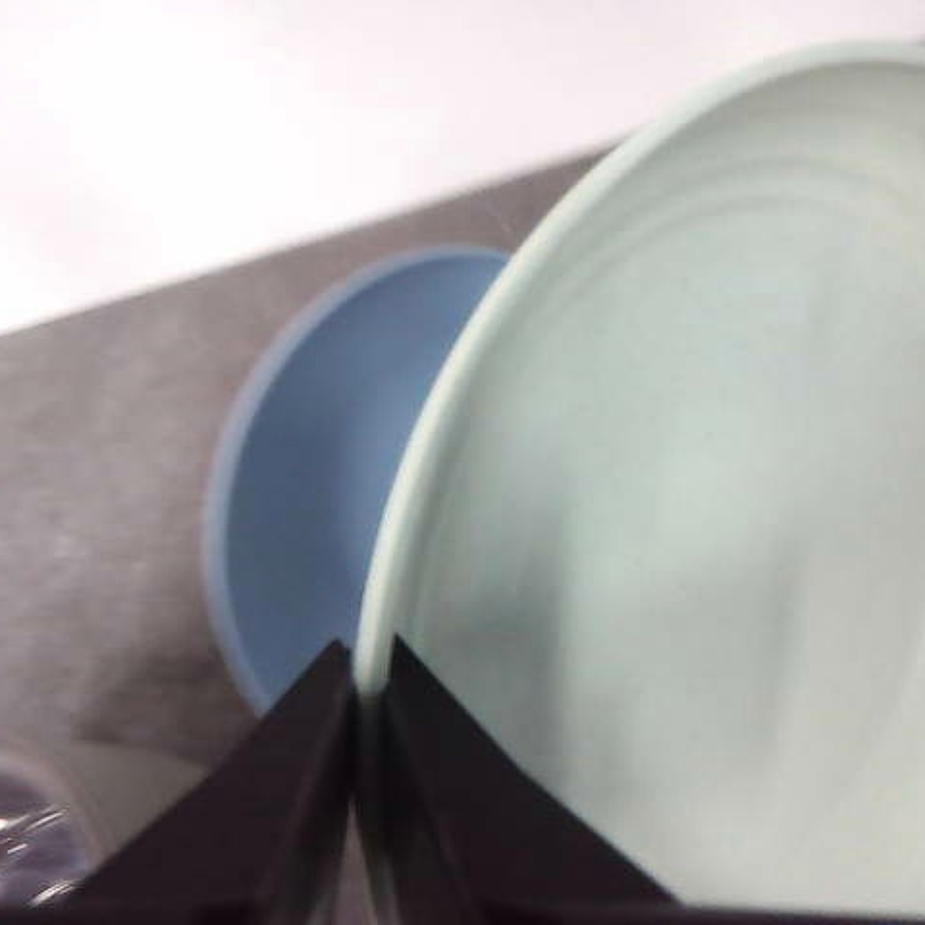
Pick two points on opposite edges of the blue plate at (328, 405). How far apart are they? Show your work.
Physical size ≈ 15.1 cm
Edge pixels: (233, 675), (399, 258)
Size in the image = √((399 - 233)² + (675 - 258)²) = 449 px
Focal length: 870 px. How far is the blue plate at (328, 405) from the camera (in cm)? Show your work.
Depth = focal length · physical size / size in the image = 870 · 15.1 / 449 = 29.3 cm
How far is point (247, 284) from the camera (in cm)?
60.4
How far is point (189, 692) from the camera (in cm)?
49.3
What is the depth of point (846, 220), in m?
0.16
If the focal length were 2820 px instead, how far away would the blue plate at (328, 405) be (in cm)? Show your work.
Depth = focal length · physical size / size in the image = 2820 · 15.1 / 449 = 94.8 cm
